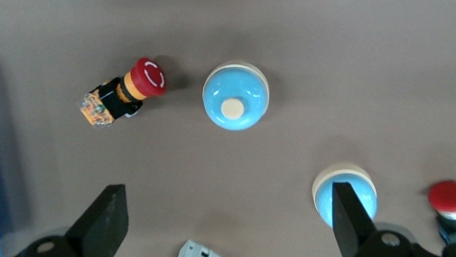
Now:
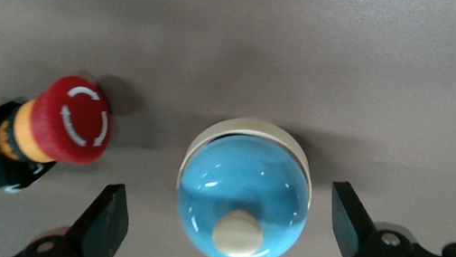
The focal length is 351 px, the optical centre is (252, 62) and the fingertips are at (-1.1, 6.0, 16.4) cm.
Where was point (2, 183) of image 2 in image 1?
[124, 112]
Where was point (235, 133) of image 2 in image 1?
[228, 68]
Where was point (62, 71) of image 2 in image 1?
[135, 58]
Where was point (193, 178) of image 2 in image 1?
[209, 90]
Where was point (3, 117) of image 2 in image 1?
[117, 82]
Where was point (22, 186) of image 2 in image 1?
[133, 113]
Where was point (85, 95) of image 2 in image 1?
[151, 65]
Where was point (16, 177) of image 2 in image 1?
[130, 109]
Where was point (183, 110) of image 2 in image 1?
[200, 64]
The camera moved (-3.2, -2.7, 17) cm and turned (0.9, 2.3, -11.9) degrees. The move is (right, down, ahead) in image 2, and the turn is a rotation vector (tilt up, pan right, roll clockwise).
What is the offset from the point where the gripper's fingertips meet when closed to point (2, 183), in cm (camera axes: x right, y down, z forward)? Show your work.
In image 1: (124, 112)
Lens distortion: small
Without the rotation = (124, 112) rotated by (-0.9, -2.3, 11.9) degrees = (99, 89)
Disparity in x = 99 - 2 = 97 px
Pixels from centre = 99 - 252 = -153 px
Depth = (focal length · move right - pixels from centre · move ahead) / disparity = (351 · (-3.2) - (-153) · 17) / 97 = (-1123.2 - (-2601)) / 97 = 1477.8 / 97 = 15.2 cm
Right of the camera ≈ -11.0 cm
Down from the camera ≈ 5.4 cm
Offset = (right, down, depth) - fingertips = (-11.0, 5.4, 15.2) - (-1.1, 6.0, 16.4) = (-9.9, -0.6, -1.2) cm
Between the fingers? no
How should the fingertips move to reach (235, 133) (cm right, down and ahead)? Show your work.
In image 1: (228, 68)
Lens distortion: small
Without the rotation = (228, 68) rotated by (-0.9, -2.3, 11.9) degrees = (213, 67)
Disparity in y = 67 - 133 = -66 px
Pixels from centre = 67 - 62 = 5 px
Depth = (focal length · move down - pixels from centre · move ahead) / disparity = (351 · (-2.7) - 5 · 17) / (-66) = (-947.7 - 85) / (-66) = -1032.7 / (-66) = 15.6 cm
Right of the camera = (x - centre x) · depth / focal length = (235 - 252) · 15.6 / 351 = -0.8 cm
Down from the camera = (y - centre y) · depth / focal length = (133 - 62) · 15.6 / 351 = 3.2 cm
Offset = (right, down, depth) - fingertips = (-0.8, 3.2, 15.6) - (-1.1, 6.0, 16.4) = (0.3, -2.8, -0.8) cm
Between the fingers? no
